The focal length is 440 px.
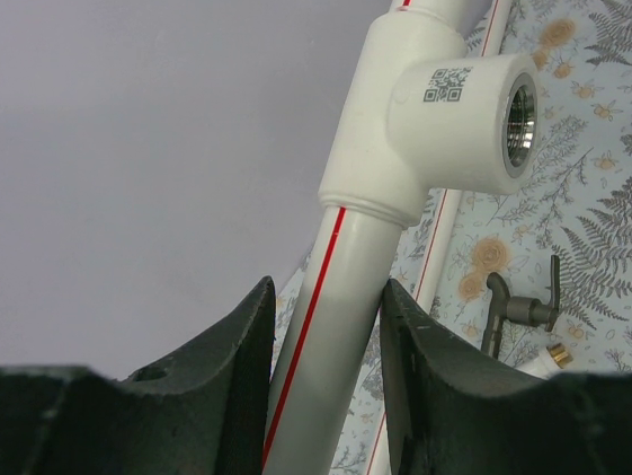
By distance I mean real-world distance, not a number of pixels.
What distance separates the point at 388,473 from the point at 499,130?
50.1 centimetres

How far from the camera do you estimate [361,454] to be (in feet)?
1.76

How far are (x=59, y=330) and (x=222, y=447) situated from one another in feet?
1.91

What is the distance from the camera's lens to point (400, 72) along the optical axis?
0.13 m

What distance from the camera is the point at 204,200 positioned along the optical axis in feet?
1.86

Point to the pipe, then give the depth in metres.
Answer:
(353,254), 0.128 metres

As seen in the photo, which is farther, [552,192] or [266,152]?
[266,152]

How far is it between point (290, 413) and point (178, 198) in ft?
1.52

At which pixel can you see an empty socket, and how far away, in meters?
(519, 107), 0.123 meters

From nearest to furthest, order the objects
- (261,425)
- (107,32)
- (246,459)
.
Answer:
1. (246,459)
2. (261,425)
3. (107,32)

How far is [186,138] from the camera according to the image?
0.51 m

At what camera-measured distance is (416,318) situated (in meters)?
0.11

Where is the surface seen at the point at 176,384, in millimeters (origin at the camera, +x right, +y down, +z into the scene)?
(-22, 23, 70)

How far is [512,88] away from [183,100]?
1.450 feet

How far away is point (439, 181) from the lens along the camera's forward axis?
12.6 centimetres

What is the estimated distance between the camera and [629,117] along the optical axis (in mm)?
439

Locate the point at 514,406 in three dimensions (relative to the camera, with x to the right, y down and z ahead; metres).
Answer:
(0.020, 0.017, 0.043)

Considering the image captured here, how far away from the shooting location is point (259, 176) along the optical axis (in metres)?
0.59

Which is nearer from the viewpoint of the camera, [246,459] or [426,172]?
[246,459]
